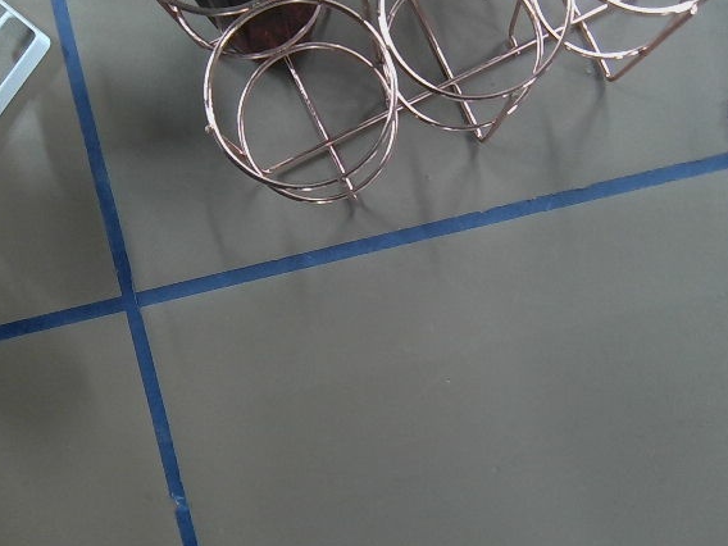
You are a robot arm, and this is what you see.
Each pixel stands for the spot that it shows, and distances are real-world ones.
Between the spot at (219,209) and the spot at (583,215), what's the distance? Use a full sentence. The 3D distance between the spot at (219,209) and the spot at (583,215) comes to 9.1 in.
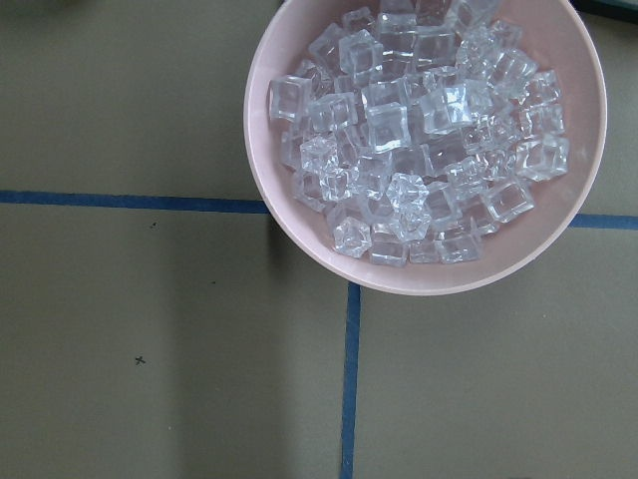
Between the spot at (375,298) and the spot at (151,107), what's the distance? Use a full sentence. The 3D distance between the spot at (375,298) and the spot at (151,107) comes to 9.0 in.
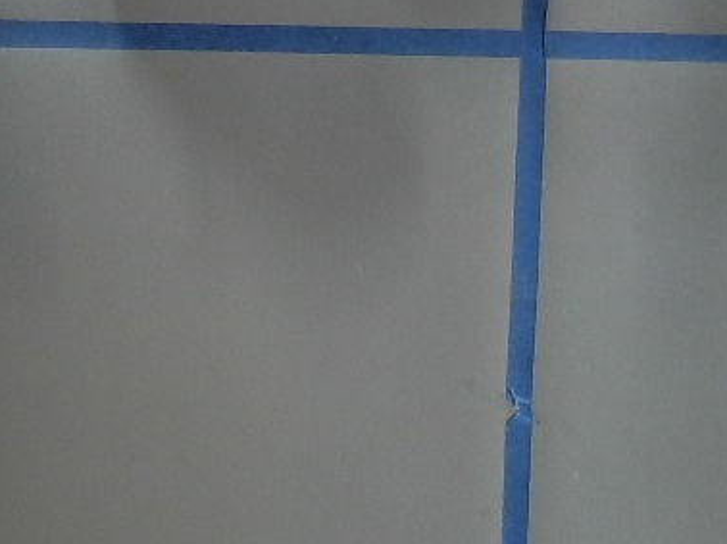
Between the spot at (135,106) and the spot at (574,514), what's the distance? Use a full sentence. The 3D distance between the spot at (135,106) and the spot at (574,514) comes to 8.8 in.
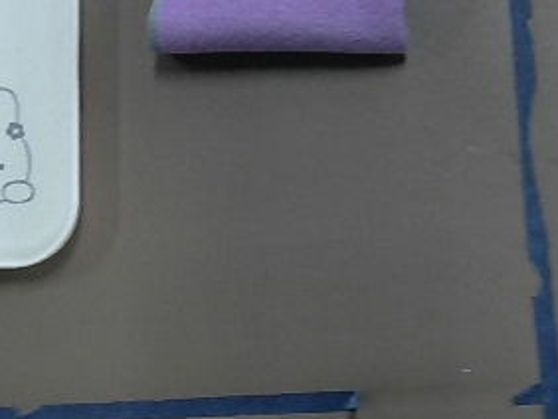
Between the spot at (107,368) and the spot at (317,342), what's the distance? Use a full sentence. The 3D distance between the spot at (107,368) and the spot at (317,342) comes to 4.3 in.
